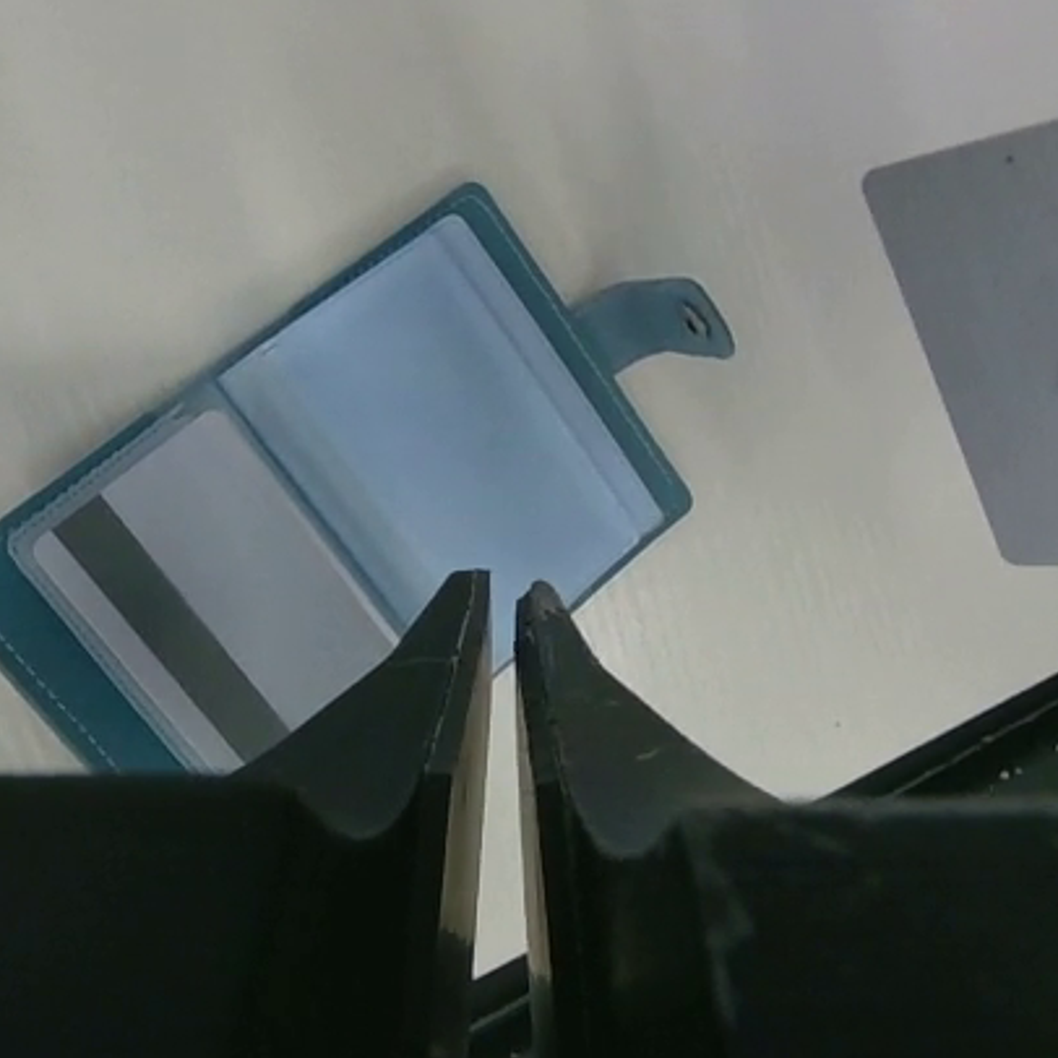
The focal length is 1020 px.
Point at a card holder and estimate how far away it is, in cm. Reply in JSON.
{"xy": [428, 423], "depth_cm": 24.5}
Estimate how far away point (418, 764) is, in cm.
8.2
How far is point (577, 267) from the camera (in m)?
0.267
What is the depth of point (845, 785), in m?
0.303
